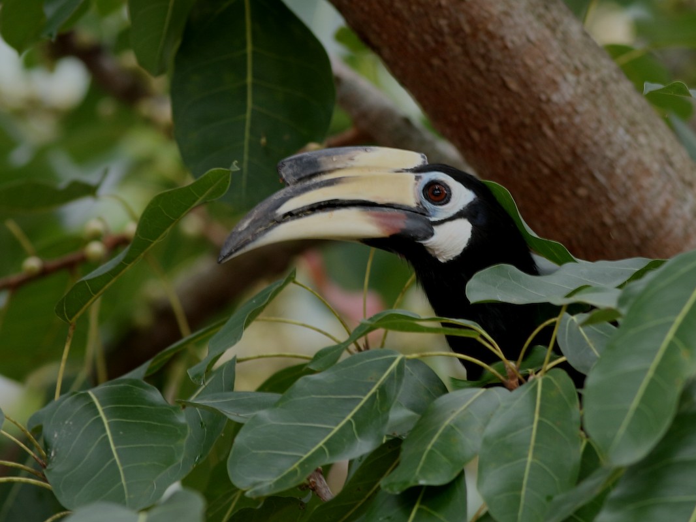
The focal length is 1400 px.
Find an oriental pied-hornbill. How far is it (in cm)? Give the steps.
Location: (403, 227)
Opposite edges: (279, 171), (537, 307)
Apparent size = √((537 − 279)² + (307 − 171)²) = 292 px
Actual size ≈ 20.0 cm
Depth = focal length × actual size ÷ apparent size = 1400 × 20.0 ÷ 292 = 95.9 cm
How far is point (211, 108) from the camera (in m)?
1.03
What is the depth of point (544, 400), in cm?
68.5
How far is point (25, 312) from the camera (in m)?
1.18
